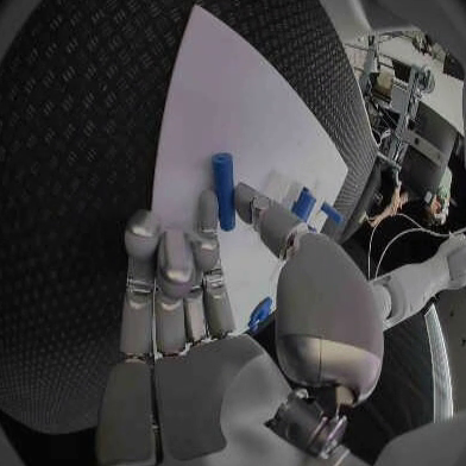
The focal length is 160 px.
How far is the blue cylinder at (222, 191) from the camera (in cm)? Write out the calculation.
True size ≈ 5.5 cm
Edges: (221, 154), (225, 230)
Size in pixels = √((225 − 221)² + (230 − 154)²) = 76 px
Depth = focal length × true size / size in pixels = 160 × 5.5 / 76 = 11.6 cm
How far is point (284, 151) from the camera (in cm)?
15.0
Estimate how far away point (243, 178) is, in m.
0.136
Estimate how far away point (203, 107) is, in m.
0.087
